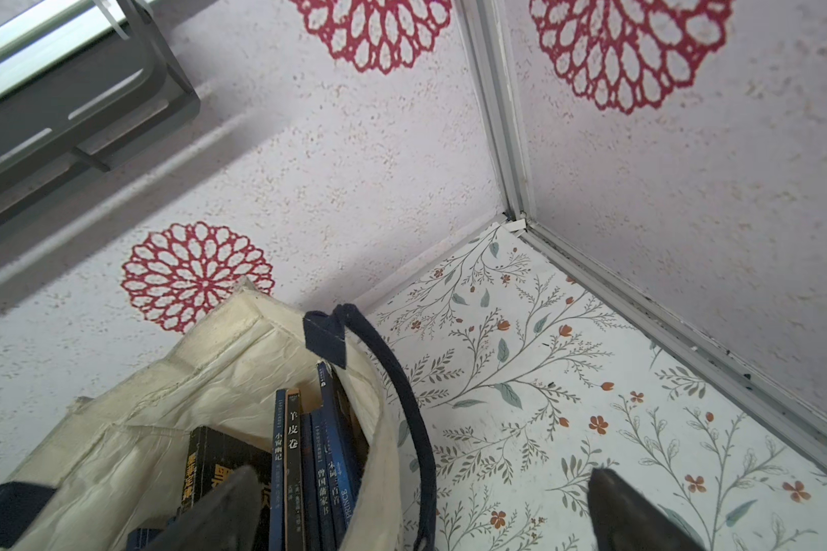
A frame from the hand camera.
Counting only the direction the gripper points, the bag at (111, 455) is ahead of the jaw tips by 12 cm.
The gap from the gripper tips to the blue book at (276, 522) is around 21 cm.
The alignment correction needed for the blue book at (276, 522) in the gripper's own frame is 11 cm to the left and 16 cm down.
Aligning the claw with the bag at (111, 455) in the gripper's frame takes 24 cm to the left and 13 cm down.
